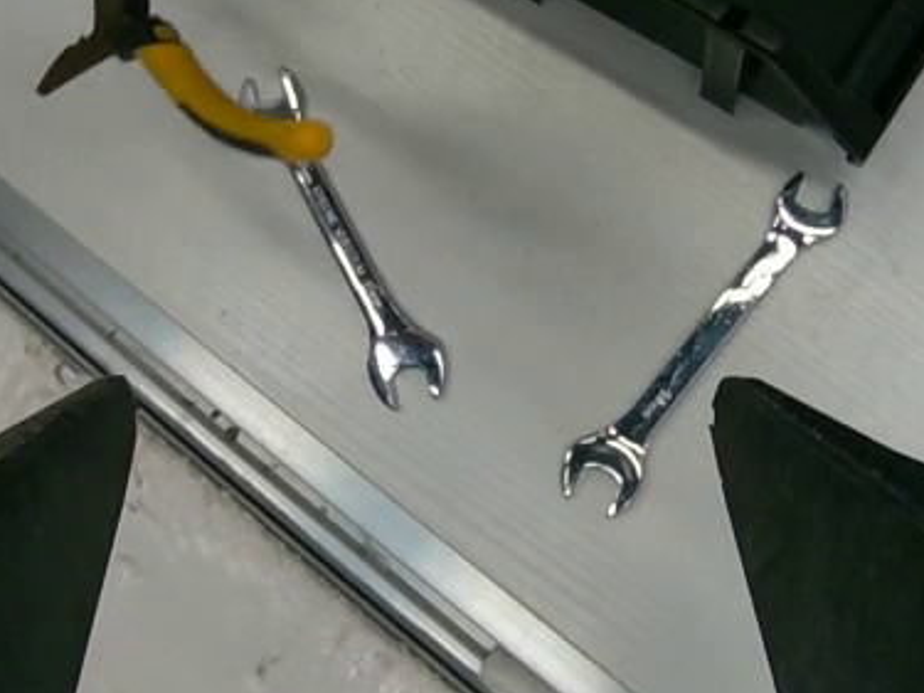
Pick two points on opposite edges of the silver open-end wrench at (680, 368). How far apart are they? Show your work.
True size ≈ 12.0 cm
Endpoints: (603, 471), (802, 207)
Size in the image = √((802 - 603)² + (471 - 207)²) = 331 px
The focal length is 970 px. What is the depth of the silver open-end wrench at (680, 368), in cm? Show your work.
Depth = focal length × true size / size in the image = 970 × 12.0 / 331 = 35.2 cm
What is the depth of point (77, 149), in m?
0.43
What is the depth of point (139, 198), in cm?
41.9
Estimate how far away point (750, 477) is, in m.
0.13
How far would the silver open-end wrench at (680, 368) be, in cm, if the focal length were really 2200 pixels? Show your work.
Depth = focal length × true size / size in the image = 2200 × 12.0 / 331 = 79.8 cm
